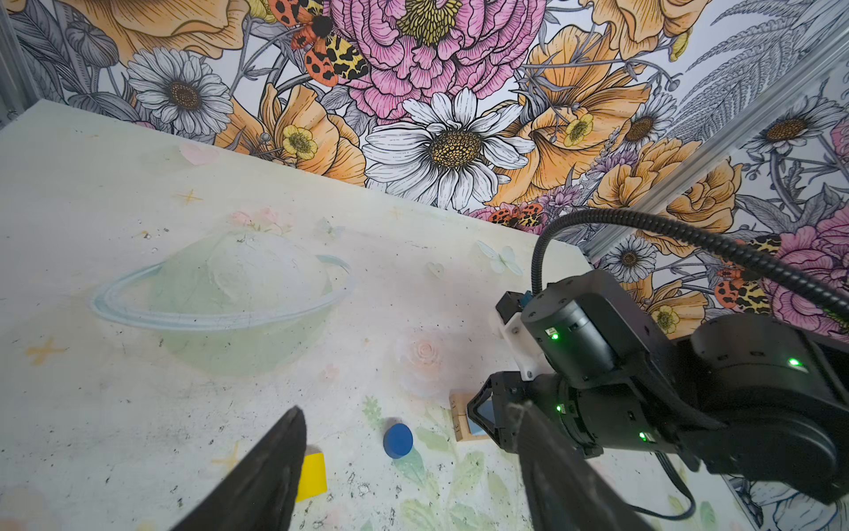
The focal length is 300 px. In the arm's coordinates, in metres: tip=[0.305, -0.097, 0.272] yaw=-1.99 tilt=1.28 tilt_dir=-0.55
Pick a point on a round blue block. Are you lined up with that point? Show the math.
Round blue block: at (399, 436)
Going straight down, the gripper lands at: (289, 525)
Error right in the picture ≈ 0.094 m
Error up in the picture ≈ 0.071 m
Picture right, in the arm's axes = (cos(yaw), sin(yaw)) = (cos(-1.99), sin(-1.99)) = (-0.407, -0.913)
Picture up, in the arm's axes = (-sin(yaw), cos(yaw)) = (0.913, -0.407)
Move = error right · picture right + error up · picture up = 0.094 · (-0.407, -0.913) + 0.071 · (0.913, -0.407) = (0.027, -0.115) m
Target = tip + move = (0.305, -0.097) + (0.027, -0.115) = (0.332, -0.212) m
Length of the move = √(0.027² + (-0.115)²) = 0.118 m
Lined up (within 0.02 m)? 0.118 ≥ 0.02, so no
